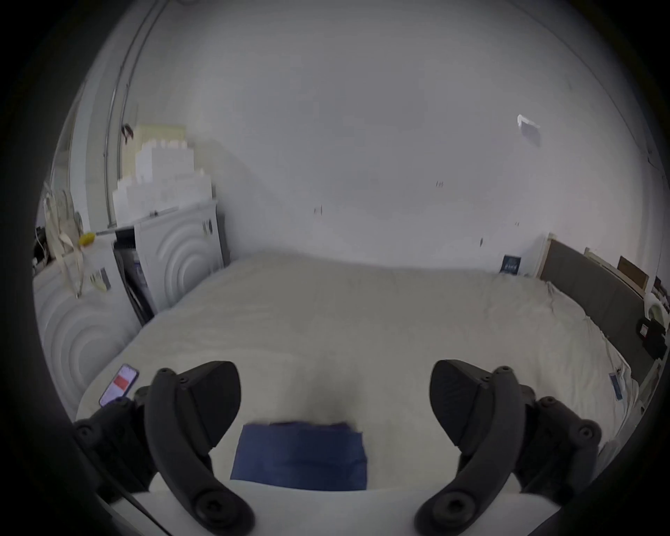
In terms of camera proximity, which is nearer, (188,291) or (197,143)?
(188,291)

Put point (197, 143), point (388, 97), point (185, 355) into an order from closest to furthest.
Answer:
point (185, 355)
point (388, 97)
point (197, 143)

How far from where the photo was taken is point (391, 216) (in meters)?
1.004

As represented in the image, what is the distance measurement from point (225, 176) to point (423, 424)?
1441 millimetres

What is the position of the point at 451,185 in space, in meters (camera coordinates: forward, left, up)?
(0.886, -0.624, 0.448)

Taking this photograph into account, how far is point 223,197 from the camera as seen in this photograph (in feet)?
3.540

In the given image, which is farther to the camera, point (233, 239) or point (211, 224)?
point (233, 239)

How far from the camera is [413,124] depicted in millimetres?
785

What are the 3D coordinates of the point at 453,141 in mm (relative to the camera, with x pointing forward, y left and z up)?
(783, -625, 672)

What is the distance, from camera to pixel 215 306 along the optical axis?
2.026 feet

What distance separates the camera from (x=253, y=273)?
2.897ft

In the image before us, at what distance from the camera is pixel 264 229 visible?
1132 millimetres

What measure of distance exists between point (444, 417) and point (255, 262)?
1.052 m

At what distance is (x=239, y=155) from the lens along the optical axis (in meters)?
0.959

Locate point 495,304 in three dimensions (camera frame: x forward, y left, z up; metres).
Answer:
(0.677, -0.704, -0.158)

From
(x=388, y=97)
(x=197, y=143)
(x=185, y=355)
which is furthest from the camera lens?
(x=197, y=143)

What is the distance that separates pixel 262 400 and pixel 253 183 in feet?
3.556

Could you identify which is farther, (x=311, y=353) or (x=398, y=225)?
(x=398, y=225)

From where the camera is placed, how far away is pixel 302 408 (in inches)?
13.45

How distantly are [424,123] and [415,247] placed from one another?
689 mm

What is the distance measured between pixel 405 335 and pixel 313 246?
75.1 cm

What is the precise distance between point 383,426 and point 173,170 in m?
1.222

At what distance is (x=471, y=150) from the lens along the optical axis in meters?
0.783
